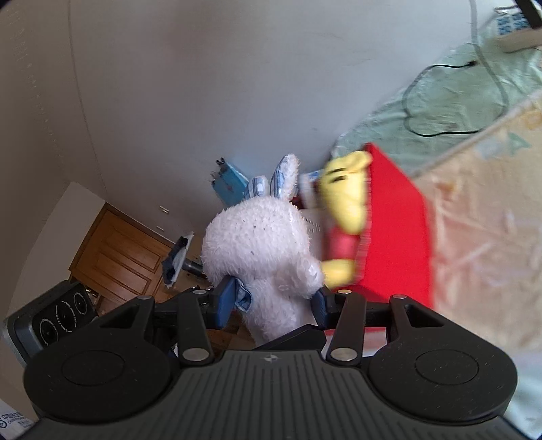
**How much distance separates the camera from the red box seen at (396,230)? Reply in plain English.**
About 23.4 centimeters.

**What distance separates the surface at (96,262) from the camera? Reply in plain English.**
Looks like 219.3 centimeters.

**How far does the surface at (459,234) lie from the point of view of this shot? Reply in plain English.**
Close to 25.5 centimeters.

**Compared with the surface at (141,367), is the surface at (176,256) farther from the camera? (Y/N)**
Y

**How much distance separates the camera from the surface at (415,241)? Reply in plain English.**
The surface at (415,241) sits about 24.9 centimeters away.

**For the surface at (367,291) and the surface at (71,128), which is farther from the camera? Reply in plain English.**
The surface at (71,128), by depth.

